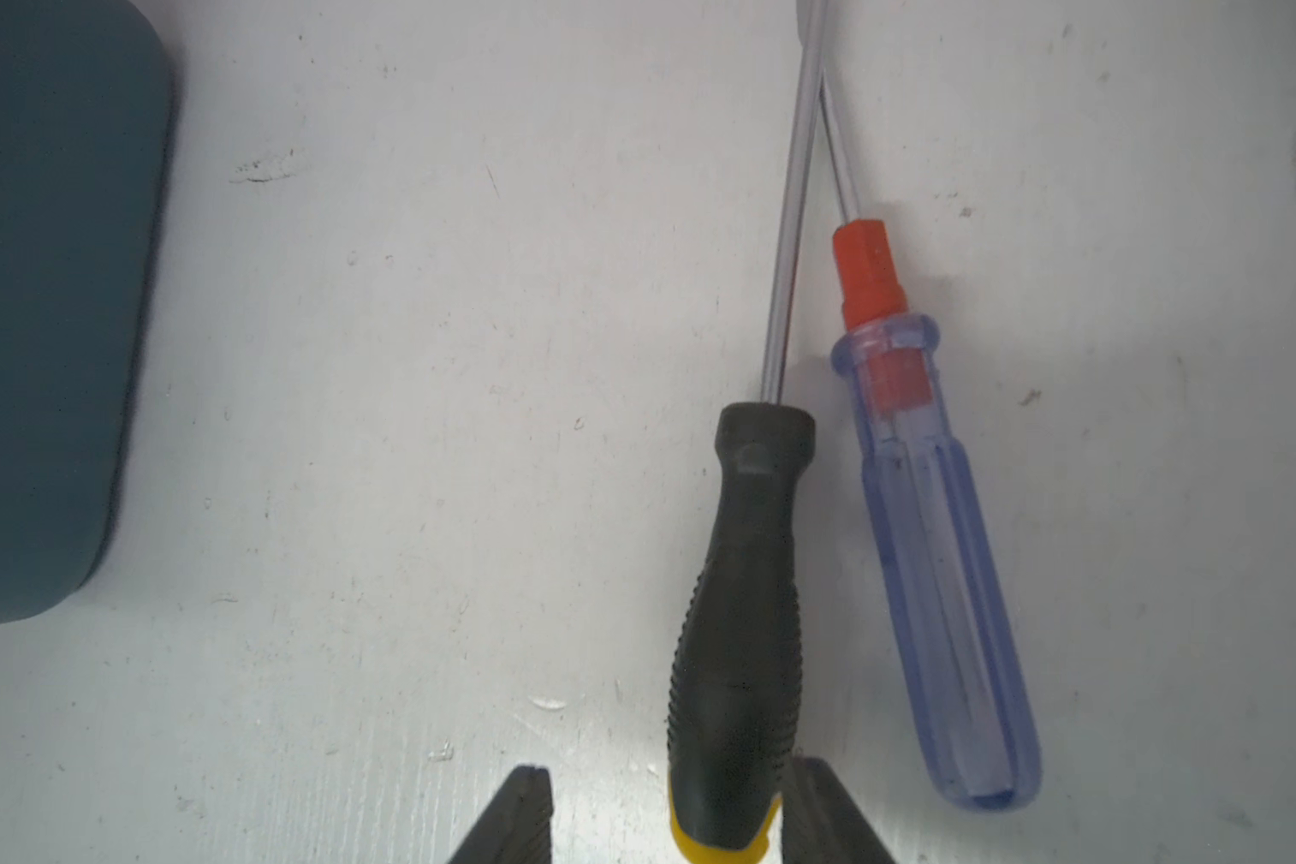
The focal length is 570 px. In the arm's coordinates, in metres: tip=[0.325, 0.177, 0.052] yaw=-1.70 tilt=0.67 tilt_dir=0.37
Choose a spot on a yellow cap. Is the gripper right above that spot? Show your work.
Yellow cap: pixel (719, 859)
Going straight down, the gripper lands at: (684, 745)
Offset right in the image ≈ 0.007 m
Offset up in the image ≈ -0.019 m
Image right, in the arm's axes = (cos(yaw), sin(yaw)) = (cos(-1.70), sin(-1.70)) = (-0.129, -0.992)
Image up, in the arm's axes = (-sin(yaw), cos(yaw)) = (0.992, -0.129)
Move = offset right × image right + offset up × image up = 0.007 × (-0.129, -0.992) + (-0.019) × (0.992, -0.129) = (-0.020, -0.004) m
Goal = tip + move = (0.325, 0.177) + (-0.020, -0.004) = (0.305, 0.173) m
Length of the move = √((-0.020)² + (-0.004)²) = 0.02040 m
Lined up (within 0.02 m)? 0.02040 ≥ 0.02, so no
